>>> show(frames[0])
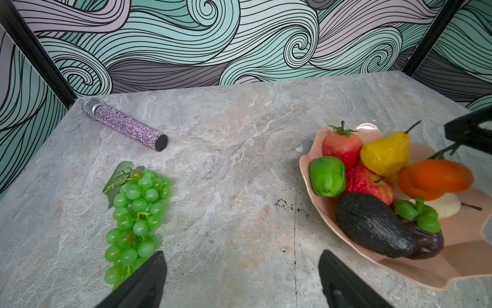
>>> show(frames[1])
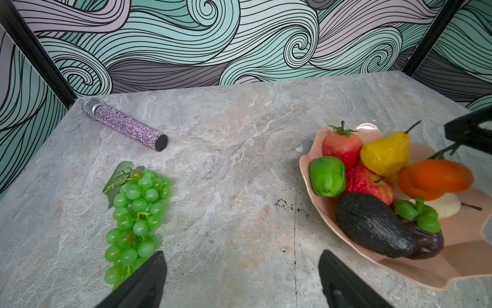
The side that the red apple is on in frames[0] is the right.
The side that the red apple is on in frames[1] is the right.
